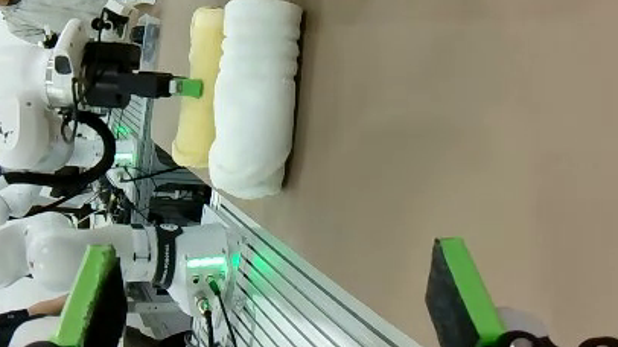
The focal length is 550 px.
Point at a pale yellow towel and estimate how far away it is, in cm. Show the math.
Pixel: (195, 131)
Edge pixels: (189, 167), (213, 7)
Apparent size = √((213 - 189)² + (167 - 7)²) = 162 px
Physical size ≈ 20.8 cm
Distance = focal length × physical size / apparent size = 550 × 20.8 / 162 = 70.6 cm
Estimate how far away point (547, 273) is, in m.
0.29
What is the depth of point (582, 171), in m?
0.28
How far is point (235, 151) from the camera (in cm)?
55.4
